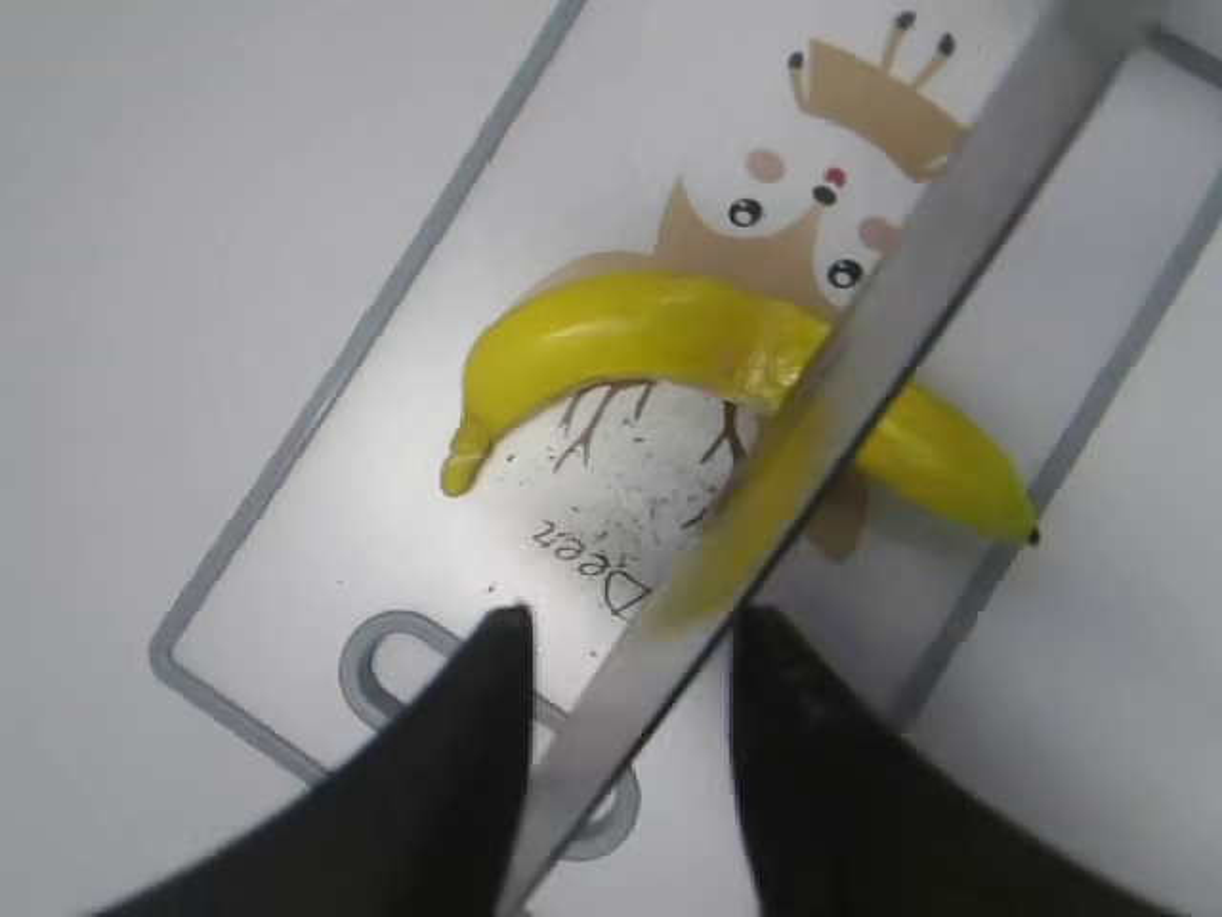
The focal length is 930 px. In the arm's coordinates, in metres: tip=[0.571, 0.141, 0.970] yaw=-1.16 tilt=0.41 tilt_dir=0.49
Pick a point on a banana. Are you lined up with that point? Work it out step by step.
Banana: pixel (697, 333)
Going straight down, the gripper lands at: (645, 555)
Offset right in the picture ≈ 0.015 m
Offset up in the picture ≈ 0.070 m
Picture right, in the arm's axes = (cos(yaw), sin(yaw)) = (cos(-1.16), sin(-1.16)) = (0.399, -0.917)
Picture up, in the arm's axes = (-sin(yaw), cos(yaw)) = (0.917, 0.399)
Move = offset right × picture right + offset up × picture up = 0.015 × (0.399, -0.917) + 0.070 × (0.917, 0.399) = (0.070, 0.014) m
Goal = tip + move = (0.571, 0.141) + (0.070, 0.014) = (0.641, 0.155) m
Distance to move = √(0.070² + 0.014²) = 0.071 m
Lined up (within 0.02 m)? 0.071 ≥ 0.02, so no
